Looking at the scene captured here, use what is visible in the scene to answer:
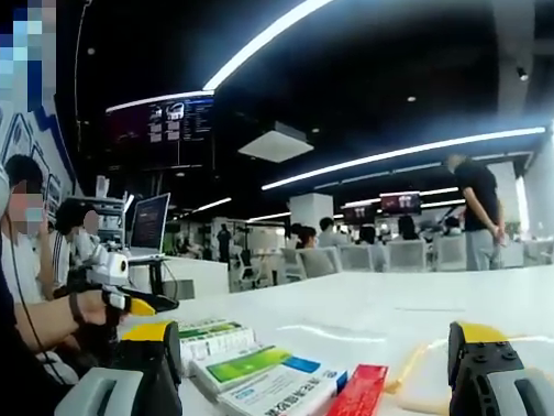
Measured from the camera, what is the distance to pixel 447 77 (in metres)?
2.074

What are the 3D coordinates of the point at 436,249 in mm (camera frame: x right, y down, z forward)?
(2104, 531, 2526)

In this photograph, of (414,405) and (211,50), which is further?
(211,50)

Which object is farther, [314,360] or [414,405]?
[314,360]

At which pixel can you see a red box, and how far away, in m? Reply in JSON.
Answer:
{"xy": [350, 412], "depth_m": 0.138}

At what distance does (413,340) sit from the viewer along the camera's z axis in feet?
0.984

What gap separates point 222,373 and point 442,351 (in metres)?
0.312

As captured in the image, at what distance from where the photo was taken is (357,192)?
17.142 feet

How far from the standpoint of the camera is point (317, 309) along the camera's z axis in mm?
579

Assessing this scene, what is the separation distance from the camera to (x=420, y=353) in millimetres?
242

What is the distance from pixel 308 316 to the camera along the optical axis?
526mm

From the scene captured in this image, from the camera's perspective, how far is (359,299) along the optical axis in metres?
0.637

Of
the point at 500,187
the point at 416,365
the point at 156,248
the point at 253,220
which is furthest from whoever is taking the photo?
the point at 253,220

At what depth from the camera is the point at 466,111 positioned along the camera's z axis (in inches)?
100.97

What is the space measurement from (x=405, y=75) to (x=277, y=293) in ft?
9.661

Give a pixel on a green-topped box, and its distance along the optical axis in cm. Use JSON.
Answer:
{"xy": [251, 363], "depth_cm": 24.5}

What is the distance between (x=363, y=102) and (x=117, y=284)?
3424 millimetres

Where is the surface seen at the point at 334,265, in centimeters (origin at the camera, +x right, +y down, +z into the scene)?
(56.4, 57.0, 219.5)

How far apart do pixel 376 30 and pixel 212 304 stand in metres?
2.653
